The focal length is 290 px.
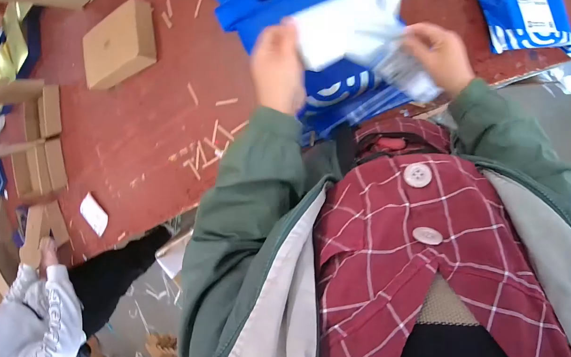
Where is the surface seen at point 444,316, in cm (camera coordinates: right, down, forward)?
(9.6, 8.7, 14.4)

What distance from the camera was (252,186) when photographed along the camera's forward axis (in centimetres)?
33.4

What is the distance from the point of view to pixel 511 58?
394mm

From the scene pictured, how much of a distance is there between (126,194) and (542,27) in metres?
1.012

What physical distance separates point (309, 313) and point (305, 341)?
0.84 inches

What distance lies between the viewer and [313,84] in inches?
16.87

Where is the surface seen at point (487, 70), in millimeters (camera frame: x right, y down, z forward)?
(381, -217, 428)

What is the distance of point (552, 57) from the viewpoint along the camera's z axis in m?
0.360

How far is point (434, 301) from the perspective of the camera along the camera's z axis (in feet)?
0.517

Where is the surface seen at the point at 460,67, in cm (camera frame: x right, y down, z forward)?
(21.7, -14.6, 29.8)

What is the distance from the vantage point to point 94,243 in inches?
31.53

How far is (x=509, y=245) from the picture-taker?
0.511ft

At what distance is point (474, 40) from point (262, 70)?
15.93 inches

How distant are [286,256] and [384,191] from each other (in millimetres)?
107

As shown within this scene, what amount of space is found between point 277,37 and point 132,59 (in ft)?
1.235

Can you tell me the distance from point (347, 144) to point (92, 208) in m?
0.758

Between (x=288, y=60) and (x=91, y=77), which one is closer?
(x=288, y=60)

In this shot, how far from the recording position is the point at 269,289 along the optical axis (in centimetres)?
18.7

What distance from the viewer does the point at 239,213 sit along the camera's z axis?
330mm
